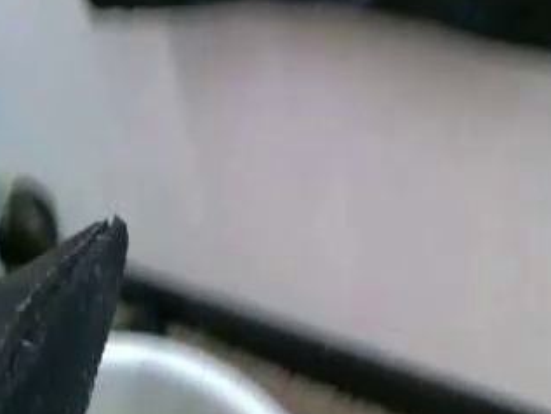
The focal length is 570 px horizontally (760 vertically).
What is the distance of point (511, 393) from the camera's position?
1.466 ft

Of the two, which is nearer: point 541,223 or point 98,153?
point 541,223

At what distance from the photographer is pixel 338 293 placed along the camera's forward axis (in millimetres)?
486

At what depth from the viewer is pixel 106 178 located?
55.9 cm

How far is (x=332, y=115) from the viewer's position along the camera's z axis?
41.3cm

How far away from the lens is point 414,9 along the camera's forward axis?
1.009ft

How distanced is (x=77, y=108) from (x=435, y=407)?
1.268 feet

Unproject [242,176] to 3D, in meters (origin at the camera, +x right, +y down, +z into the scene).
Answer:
(-0.028, -0.019, 0.479)

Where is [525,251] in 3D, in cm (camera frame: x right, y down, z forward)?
(17.5, 2.3, 38.7)

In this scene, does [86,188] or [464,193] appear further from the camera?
[86,188]

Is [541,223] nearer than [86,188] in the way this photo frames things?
Yes

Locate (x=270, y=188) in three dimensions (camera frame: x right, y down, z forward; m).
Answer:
(-0.004, -0.011, 0.470)

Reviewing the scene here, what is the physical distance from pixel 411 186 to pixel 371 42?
86 millimetres

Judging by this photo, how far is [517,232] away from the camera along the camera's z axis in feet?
1.260

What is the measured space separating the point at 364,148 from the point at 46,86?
1.037 feet

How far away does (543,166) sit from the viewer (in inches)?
14.06

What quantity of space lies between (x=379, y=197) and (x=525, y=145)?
0.109 meters

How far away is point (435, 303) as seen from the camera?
0.443 m

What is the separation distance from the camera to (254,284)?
529 millimetres

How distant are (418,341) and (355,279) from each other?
6.6 cm

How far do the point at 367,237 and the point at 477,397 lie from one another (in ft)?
0.459
